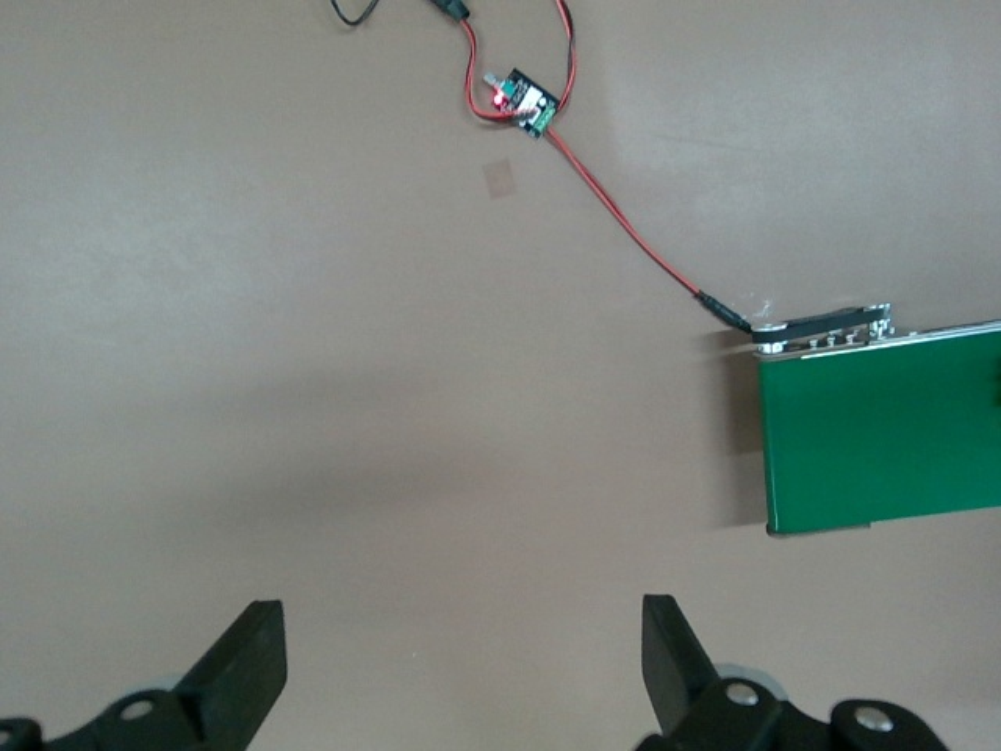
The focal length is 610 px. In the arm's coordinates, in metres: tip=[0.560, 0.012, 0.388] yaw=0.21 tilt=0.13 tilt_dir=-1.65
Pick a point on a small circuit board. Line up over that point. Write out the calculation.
Small circuit board: pixel (516, 94)
Spot straight below the gripper: (510, 358)
Offset right in the picture ≈ 0.009 m
Offset up in the picture ≈ 0.222 m
Picture right, in the arm's axes = (cos(yaw), sin(yaw)) = (cos(0.21), sin(0.21)) = (0.978, 0.208)
Picture up, in the arm's axes = (-sin(yaw), cos(yaw)) = (-0.208, 0.978)
Move = offset right × picture right + offset up × picture up = 0.009 × (0.978, 0.208) + 0.222 × (-0.208, 0.978) = (-0.037, 0.219) m
Goal = tip + move = (0.560, 0.012) + (-0.037, 0.219) = (0.523, 0.231) m
Length of the move = √((-0.037)² + 0.219²) = 0.222 m
Lined up before the move (within 0.02 m)? 0.222 ≥ 0.02, so no
